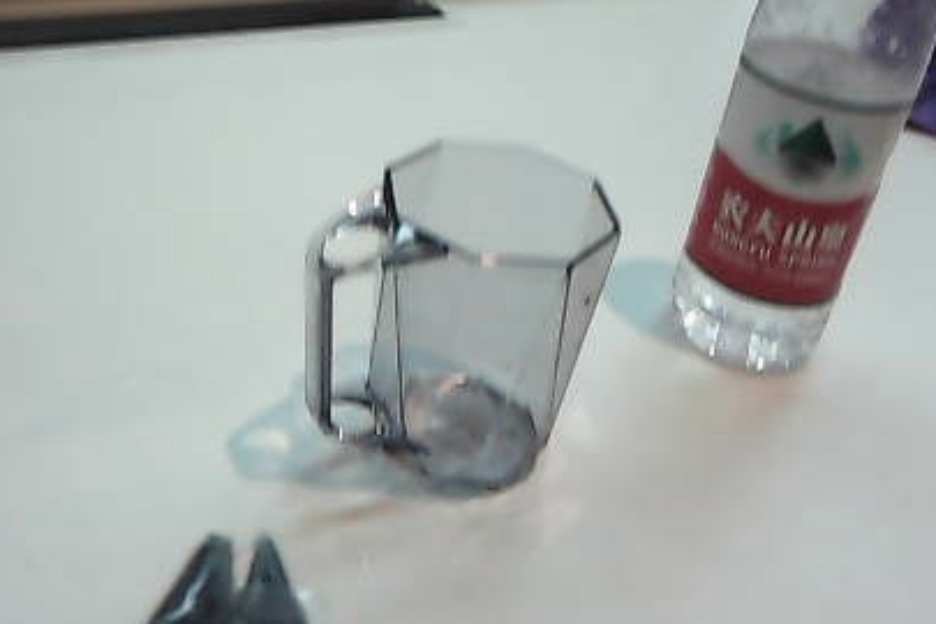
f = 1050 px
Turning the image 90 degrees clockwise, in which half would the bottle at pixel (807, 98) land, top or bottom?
bottom

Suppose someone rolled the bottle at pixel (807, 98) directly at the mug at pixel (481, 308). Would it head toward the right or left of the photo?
left

